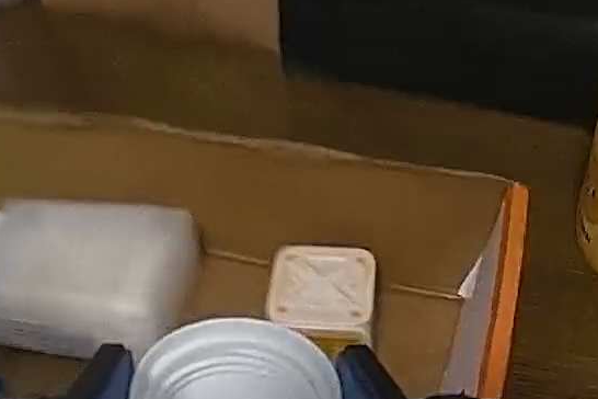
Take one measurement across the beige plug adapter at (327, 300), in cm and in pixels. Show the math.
True size: about 4.2 cm
Opposite edges: (266, 296), (375, 304)
Size in the image = sqrt((375 - 266)^2 + (304 - 296)^2) = 109 px
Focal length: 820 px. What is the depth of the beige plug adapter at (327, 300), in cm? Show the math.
Depth = focal length * true size / size in the image = 820 * 4.2 / 109 = 31.6 cm
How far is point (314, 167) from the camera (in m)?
0.322
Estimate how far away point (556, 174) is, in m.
0.398
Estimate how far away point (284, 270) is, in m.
0.321
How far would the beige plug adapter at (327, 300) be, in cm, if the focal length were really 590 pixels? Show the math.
Depth = focal length * true size / size in the image = 590 * 4.2 / 109 = 22.7 cm
